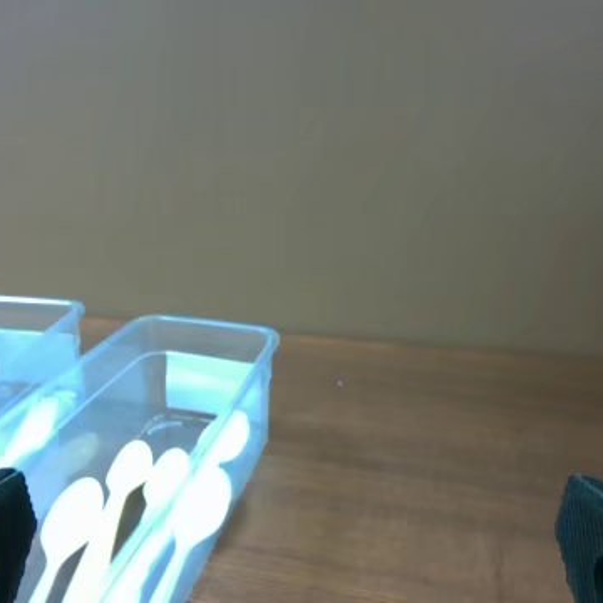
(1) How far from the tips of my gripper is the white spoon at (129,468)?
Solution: 354 millimetres.
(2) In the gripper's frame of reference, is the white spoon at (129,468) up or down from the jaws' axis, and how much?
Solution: Down 217 millimetres.
